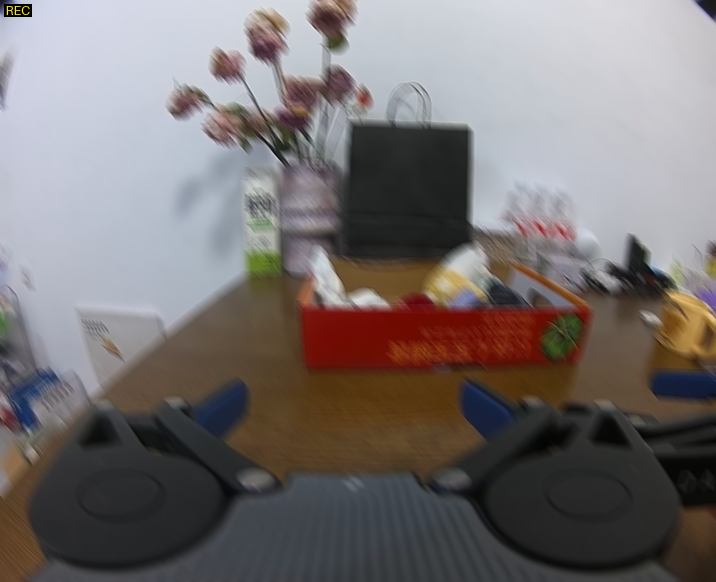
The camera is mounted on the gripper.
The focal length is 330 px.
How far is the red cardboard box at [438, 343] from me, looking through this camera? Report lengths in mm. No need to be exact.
324 millimeters.
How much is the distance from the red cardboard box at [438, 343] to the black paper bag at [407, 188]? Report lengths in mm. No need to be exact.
411 millimeters.
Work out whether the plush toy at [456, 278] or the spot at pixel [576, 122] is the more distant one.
The spot at pixel [576, 122].
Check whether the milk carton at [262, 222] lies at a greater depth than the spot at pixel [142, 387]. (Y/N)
Y.
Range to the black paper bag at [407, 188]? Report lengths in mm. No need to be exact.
638 millimeters.
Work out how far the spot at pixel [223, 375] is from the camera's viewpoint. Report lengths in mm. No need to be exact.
325 millimeters.
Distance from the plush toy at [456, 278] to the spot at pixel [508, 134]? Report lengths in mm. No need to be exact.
488 millimeters.
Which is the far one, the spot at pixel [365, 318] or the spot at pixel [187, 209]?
The spot at pixel [187, 209].
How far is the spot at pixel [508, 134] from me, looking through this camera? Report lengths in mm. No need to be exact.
677 millimeters.
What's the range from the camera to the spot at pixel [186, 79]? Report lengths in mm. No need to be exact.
674 millimeters.
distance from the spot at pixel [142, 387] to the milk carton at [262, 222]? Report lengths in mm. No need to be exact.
479 millimeters.
